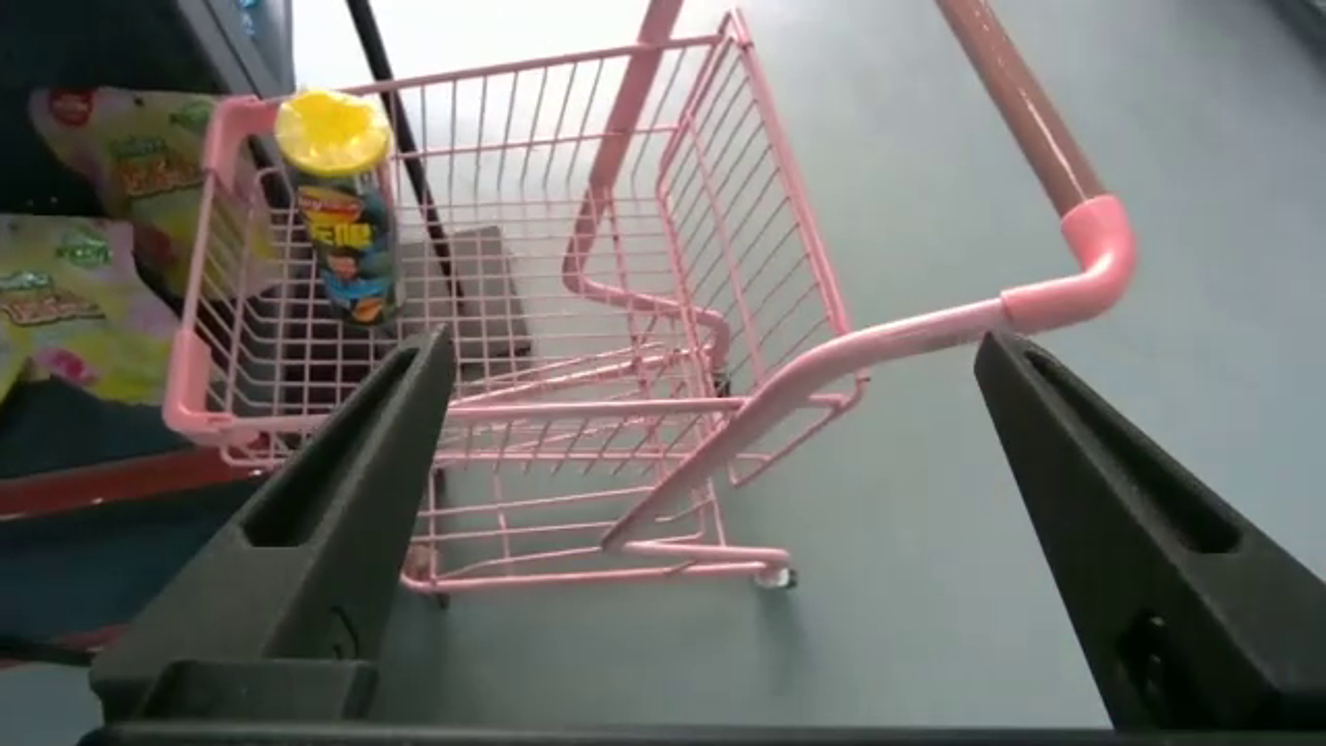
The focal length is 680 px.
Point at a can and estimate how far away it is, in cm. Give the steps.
Location: (334, 131)
Edge pixels: (305, 219), (390, 193)
Size in the image = √((390 − 305)² + (219 − 193)²) = 89 px
True size ≈ 6.3 cm
Distance = focal length × true size / size in the image = 680 × 6.3 / 89 = 48.1 cm
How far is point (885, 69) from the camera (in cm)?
175.5
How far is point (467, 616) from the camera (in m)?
1.09
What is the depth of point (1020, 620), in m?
1.21
